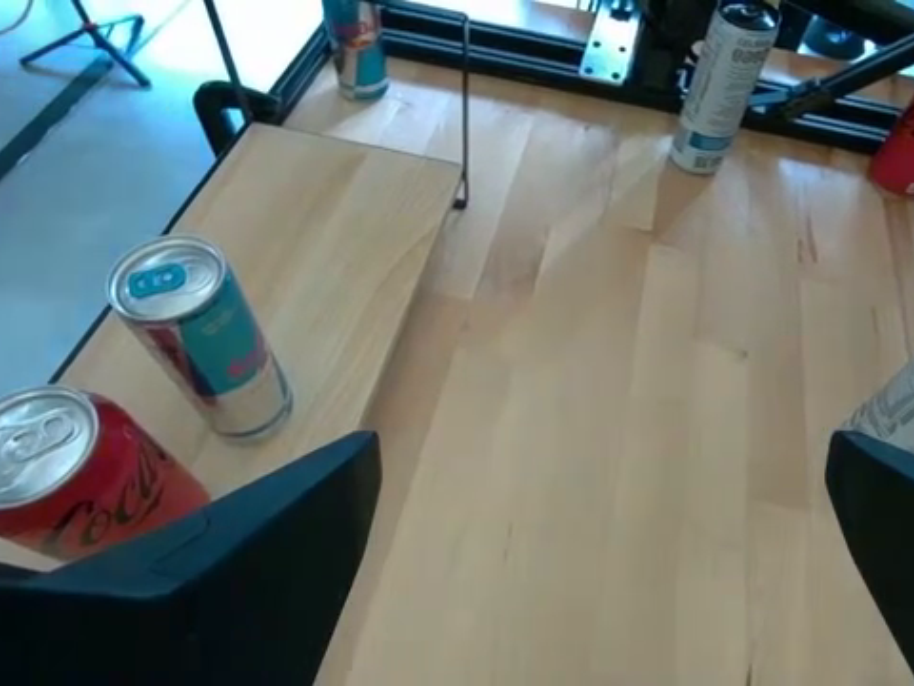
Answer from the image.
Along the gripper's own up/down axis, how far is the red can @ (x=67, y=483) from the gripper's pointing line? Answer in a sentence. The TCP, moving up or down in the tool frame to center on the red can @ (x=67, y=483), needs to go 3.0in down.
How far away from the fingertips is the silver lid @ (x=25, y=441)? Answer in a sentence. The silver lid @ (x=25, y=441) is located 10.1in from the end effector's fingertips.
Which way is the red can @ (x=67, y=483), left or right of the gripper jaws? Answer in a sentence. To line up with the red can @ (x=67, y=483), the gripper must shift left.
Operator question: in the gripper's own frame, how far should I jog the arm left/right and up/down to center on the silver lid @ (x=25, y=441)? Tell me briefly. Shift 8.6in left and 2.5in down.
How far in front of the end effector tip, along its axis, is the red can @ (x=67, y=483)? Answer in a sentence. Projected onto the approach axis, the distance from the fingertips to the red can @ (x=67, y=483) comes to 4.4in.
